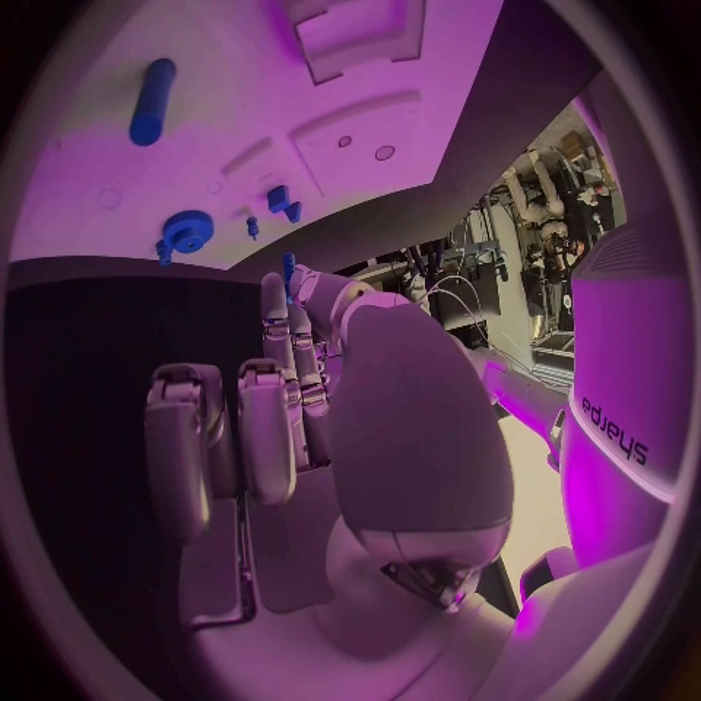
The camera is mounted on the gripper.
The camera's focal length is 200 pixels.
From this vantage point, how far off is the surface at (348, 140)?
Around 0.142 metres.

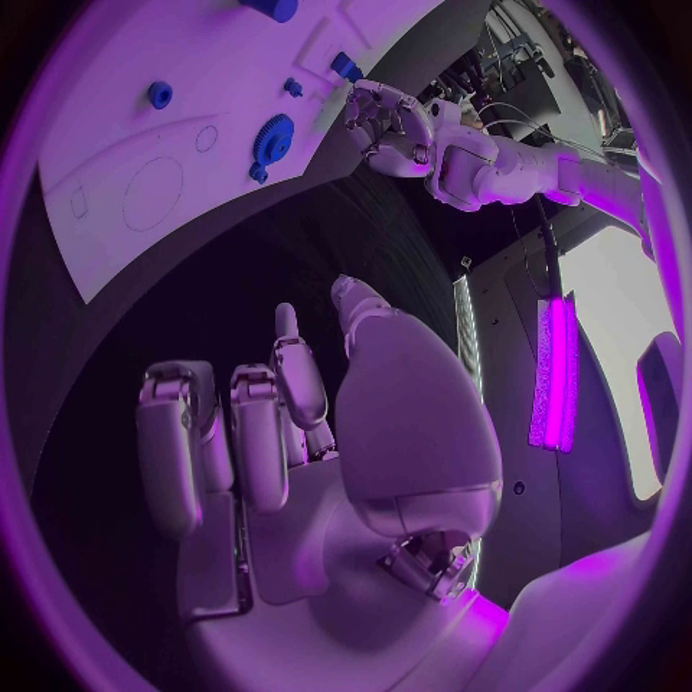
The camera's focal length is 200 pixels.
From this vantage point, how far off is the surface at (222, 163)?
Around 0.155 metres.

